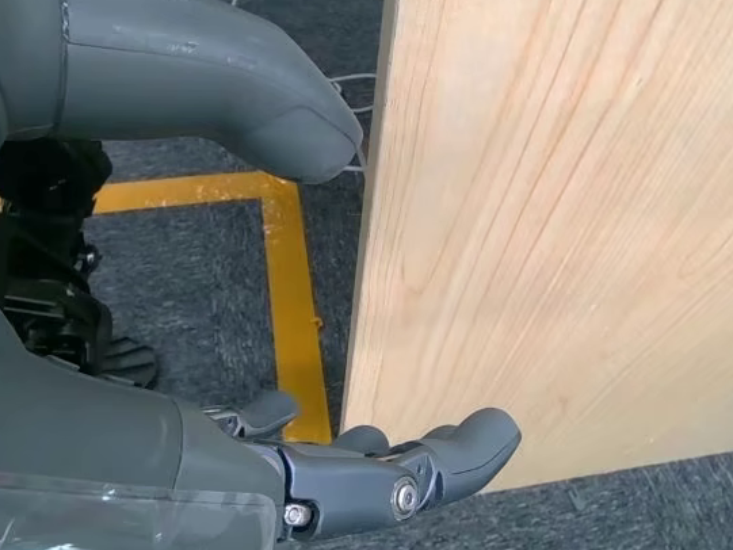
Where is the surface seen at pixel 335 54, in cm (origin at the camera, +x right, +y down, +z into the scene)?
(-6.4, -44.8, 118.9)

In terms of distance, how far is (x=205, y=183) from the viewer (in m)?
0.978

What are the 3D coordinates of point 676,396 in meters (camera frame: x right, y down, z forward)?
(0.282, 0.110, 0.530)

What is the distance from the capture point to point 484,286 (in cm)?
31.3

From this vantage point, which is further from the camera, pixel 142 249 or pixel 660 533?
pixel 142 249

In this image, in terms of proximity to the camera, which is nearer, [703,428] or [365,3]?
[703,428]

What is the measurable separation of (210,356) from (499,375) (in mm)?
495

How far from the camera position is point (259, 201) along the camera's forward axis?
964 millimetres

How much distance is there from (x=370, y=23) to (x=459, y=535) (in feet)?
3.371

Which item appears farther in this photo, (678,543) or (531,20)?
(678,543)

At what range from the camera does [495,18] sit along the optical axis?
0.589ft

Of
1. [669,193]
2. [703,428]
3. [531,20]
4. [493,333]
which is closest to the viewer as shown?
[531,20]

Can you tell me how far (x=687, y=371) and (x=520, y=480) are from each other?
0.281 metres

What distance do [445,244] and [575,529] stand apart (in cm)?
58.1

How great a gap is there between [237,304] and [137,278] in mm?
159

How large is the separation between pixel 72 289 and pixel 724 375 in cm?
51.9

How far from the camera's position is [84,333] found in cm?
35.4

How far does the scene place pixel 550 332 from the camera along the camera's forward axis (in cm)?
37.4

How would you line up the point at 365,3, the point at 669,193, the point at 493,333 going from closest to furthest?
the point at 669,193
the point at 493,333
the point at 365,3

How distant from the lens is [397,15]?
0.173 metres

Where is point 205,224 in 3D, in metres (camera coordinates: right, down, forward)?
(-0.257, -0.081, 0.930)

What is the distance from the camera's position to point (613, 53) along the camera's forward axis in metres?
0.198

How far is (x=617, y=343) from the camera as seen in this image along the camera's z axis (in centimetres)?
40.5
